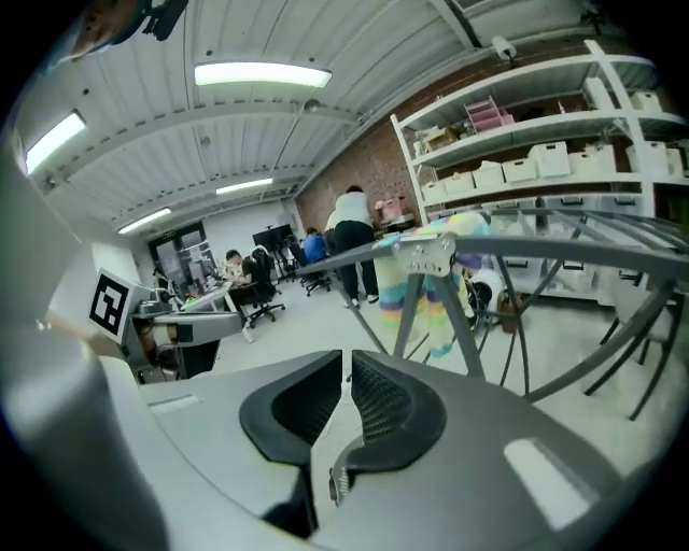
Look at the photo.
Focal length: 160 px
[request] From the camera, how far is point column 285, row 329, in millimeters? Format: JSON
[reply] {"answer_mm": 1920}
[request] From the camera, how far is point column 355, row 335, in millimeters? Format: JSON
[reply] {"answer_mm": 1453}
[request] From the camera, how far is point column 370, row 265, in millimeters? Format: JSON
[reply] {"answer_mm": 1853}
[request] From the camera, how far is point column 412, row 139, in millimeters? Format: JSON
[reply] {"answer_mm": 1723}
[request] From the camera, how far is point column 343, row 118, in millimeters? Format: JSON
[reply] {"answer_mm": 1964}
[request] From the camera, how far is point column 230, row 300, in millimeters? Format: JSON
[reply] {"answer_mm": 1617}
